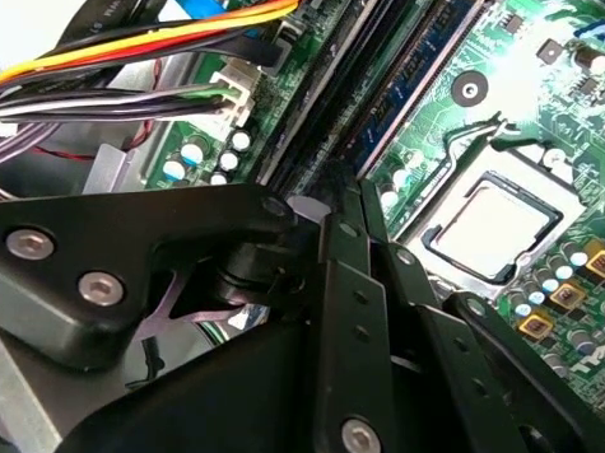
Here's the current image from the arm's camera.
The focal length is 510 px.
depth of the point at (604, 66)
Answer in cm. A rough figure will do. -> 15 centimeters
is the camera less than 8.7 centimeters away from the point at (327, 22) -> Nope
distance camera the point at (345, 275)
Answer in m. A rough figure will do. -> 0.10 meters
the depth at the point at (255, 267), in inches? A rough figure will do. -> 4 inches
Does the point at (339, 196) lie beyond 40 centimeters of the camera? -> Nope
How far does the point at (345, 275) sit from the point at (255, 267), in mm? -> 23 millimeters
